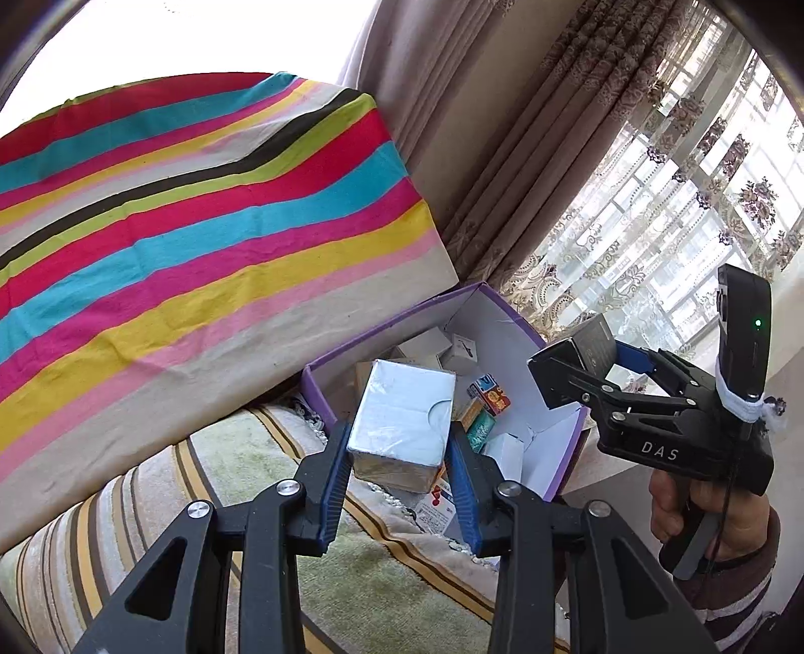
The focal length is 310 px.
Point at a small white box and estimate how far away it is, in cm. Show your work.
Location: (400, 430)
Opposite edges: (356, 414), (447, 436)
Size in the image = √((447 − 356)² + (436 − 414)²) = 94 px
Actual size ≈ 3.2 cm
Depth = focal length × actual size / size in the image = 310 × 3.2 / 94 = 10.6 cm
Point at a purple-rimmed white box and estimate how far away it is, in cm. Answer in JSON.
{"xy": [473, 312], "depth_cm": 44.1}
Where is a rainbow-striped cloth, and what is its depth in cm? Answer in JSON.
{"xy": [196, 235], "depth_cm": 26.9}
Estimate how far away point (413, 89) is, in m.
0.370
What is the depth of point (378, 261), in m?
0.357
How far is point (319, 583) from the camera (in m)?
0.094
